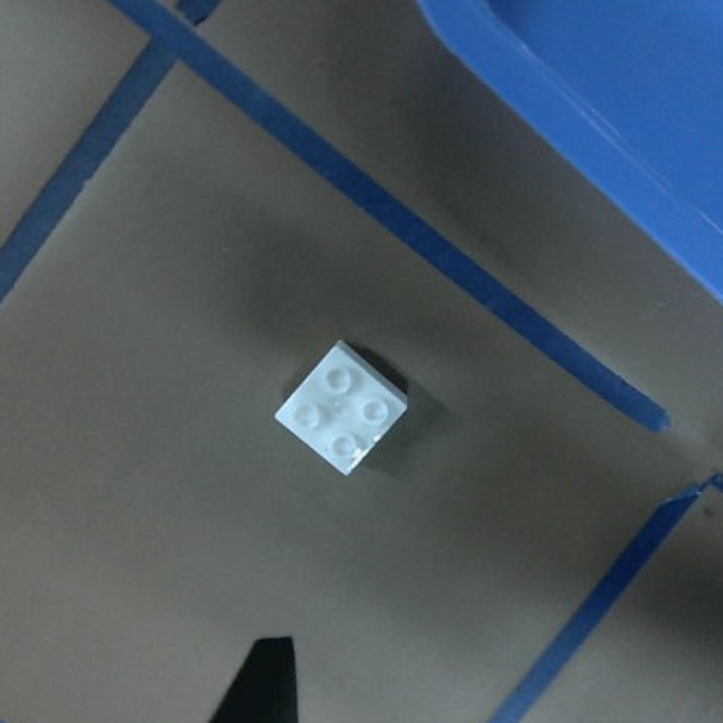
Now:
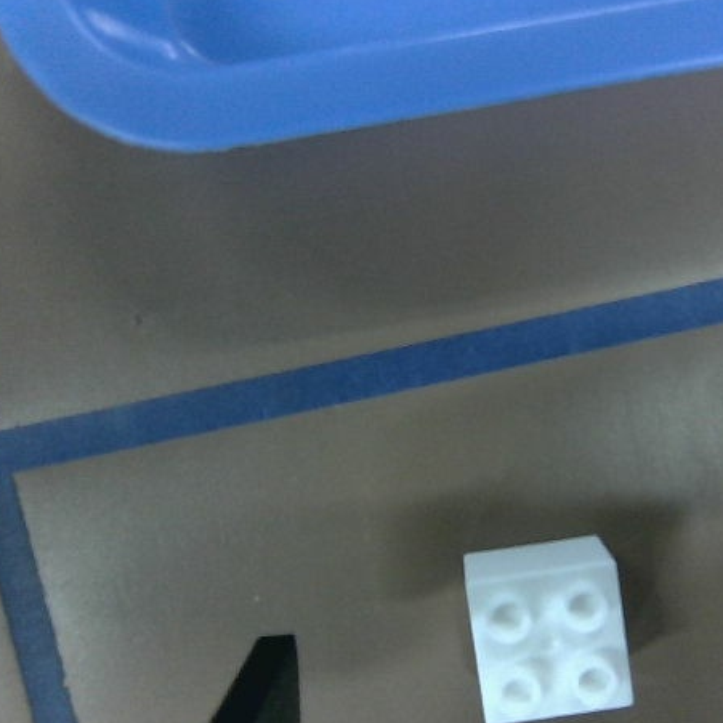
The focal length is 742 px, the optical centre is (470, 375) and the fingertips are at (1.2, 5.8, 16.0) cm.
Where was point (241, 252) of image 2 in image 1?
[397, 91]
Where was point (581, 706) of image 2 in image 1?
[324, 452]
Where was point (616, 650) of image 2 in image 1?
[365, 445]
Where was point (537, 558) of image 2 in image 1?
[378, 377]
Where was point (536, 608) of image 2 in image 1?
[352, 390]
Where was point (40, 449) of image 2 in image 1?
[204, 64]
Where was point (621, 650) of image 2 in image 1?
[367, 447]
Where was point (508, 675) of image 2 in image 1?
[308, 403]
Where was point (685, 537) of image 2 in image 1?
[446, 439]
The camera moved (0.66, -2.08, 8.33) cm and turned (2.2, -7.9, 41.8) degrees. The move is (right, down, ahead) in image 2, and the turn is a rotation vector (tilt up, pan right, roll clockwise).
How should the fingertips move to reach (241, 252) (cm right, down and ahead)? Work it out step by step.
Same point in image 1: (397, 91)
Lens distortion: small
Without the rotation = (397, 91) rotated by (-2.2, 7.9, -41.8) degrees = (336, 208)
Parallax in x = 336 − 241 = 95 px
Pixels from centre = 336 − 470 = -134 px
Depth = (focal length × move right − pixels from centre × move ahead) / parallax = (742 × 0.66 − (-134) × 8.33) / 95 = (489.72 − (-1116.22)) / 95 = 1605.94 / 95 = 16.9 cm
Right of the camera = (x − centre x) × depth / focal length = (241 − 470) × 16.9 / 742 = -5.2 cm
Down from the camera = (y − centre y) × depth / focal length = (252 − 375) × 16.9 / 742 = -2.8 cm
From the fingertips = (right, down, depth) − fingertips = (-5.2, -2.8, 16.9) − (1.2, 5.8, 16.0) = (-6.4, -8.6, 0.9) cm
If I closed now, would that point be between the fingertips? no
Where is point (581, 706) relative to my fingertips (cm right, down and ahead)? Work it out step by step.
Same point in image 1: (324, 452)
Lens distortion: small
Without the rotation = (324, 452) rotated by (-2.2, 7.9, -41.8) degrees = (516, 519)
Parallax in y = 519 − 706 = -187 px
Pixels from centre = 519 − 375 = 144 px
Depth = (focal length × move down − pixels from centre × move ahead) / parallax = (742 × (-2.08) − 144 × 8.33) / (-187) = (-1543.36 − 1199.52) / (-187) = -2742.88 / (-187) = 14.7 cm
Right of the camera = (x − centre x) × depth / focal length = (581 − 470) × 14.7 / 742 = 2.2 cm
Down from the camera = (y − centre y) × depth / focal length = (706 − 375) × 14.7 / 742 = 6.6 cm
From the fingertips = (right, down, depth) − fingertips = (2.2, 6.6, 14.7) − (1.2, 5.8, 16.0) = (1.0, 0.8, -1.3) cm
If I closed now, would that point be between the fingertips? yes
